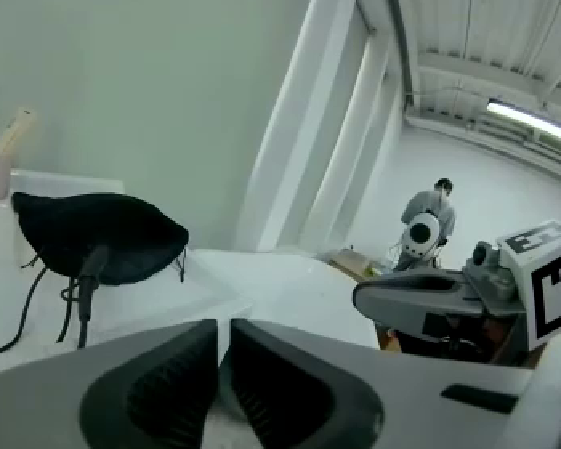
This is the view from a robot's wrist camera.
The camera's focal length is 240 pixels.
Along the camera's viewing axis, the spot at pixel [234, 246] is 1.338 metres out.
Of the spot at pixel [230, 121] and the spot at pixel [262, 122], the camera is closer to the spot at pixel [230, 121].
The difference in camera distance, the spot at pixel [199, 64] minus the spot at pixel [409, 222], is -1.376 metres.
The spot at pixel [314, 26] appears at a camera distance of 1.090 metres.
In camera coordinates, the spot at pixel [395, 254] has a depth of 2.391 metres.
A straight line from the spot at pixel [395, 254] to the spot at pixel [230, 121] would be 2.073 metres long.
